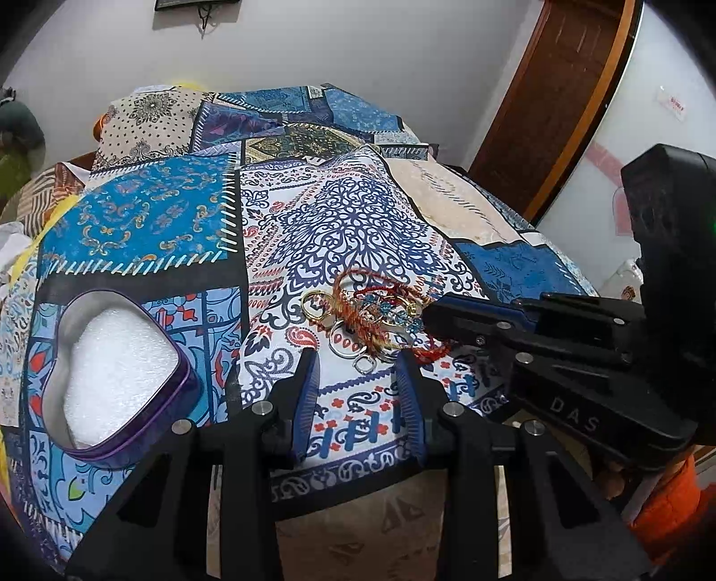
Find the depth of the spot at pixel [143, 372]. Approximately 10.3 cm
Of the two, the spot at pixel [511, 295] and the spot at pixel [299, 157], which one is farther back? The spot at pixel [299, 157]
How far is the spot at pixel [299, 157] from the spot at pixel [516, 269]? Approximately 27.9 cm
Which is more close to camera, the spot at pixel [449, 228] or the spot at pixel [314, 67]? The spot at pixel [449, 228]
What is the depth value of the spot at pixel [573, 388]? Approximately 6.4 cm
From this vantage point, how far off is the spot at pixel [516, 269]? Approximately 22.2 cm
